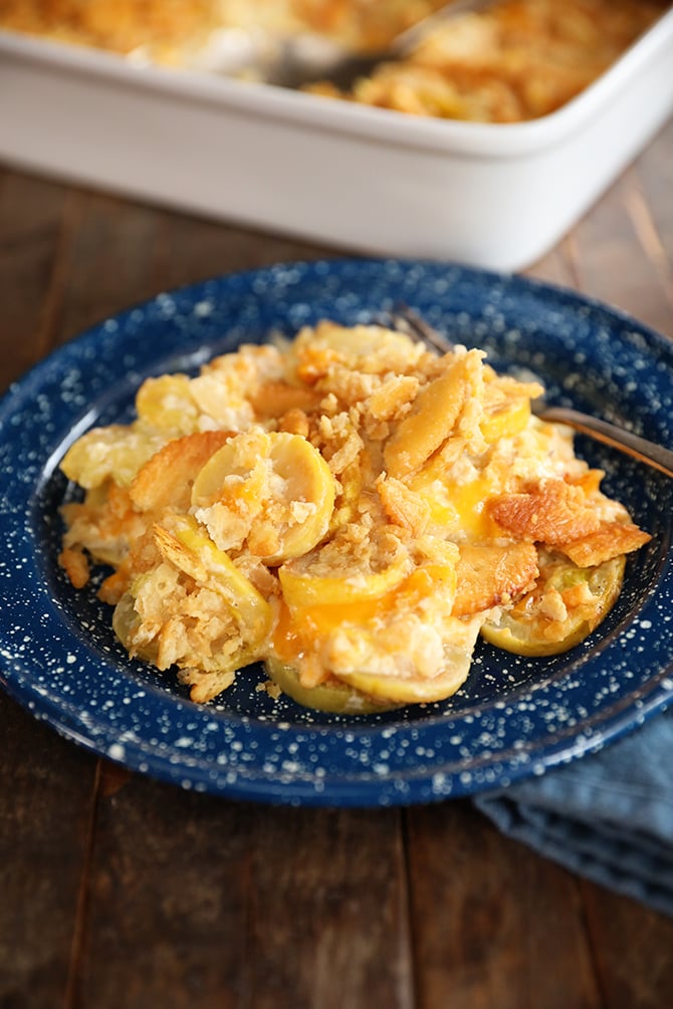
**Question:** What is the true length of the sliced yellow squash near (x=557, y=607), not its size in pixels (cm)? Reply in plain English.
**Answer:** Lengthwise, the sliced yellow squash near (x=557, y=607) comes in at around 4.9 centimetres.

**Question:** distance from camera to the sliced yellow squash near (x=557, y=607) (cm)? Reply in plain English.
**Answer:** The sliced yellow squash near (x=557, y=607) lies at roughly 54.9 centimetres from the camera.

